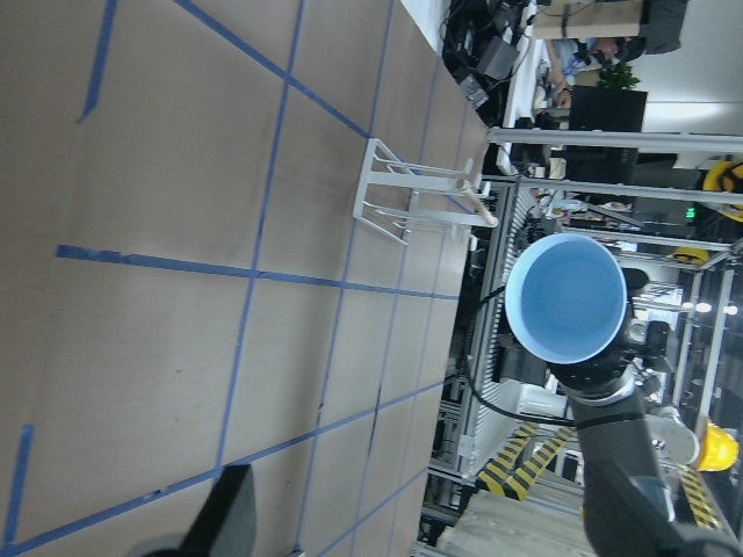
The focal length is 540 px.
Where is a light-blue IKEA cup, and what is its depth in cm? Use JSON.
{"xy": [565, 289], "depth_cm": 42.8}
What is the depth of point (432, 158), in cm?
113.0
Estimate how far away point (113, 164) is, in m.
0.45
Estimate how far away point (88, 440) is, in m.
0.47
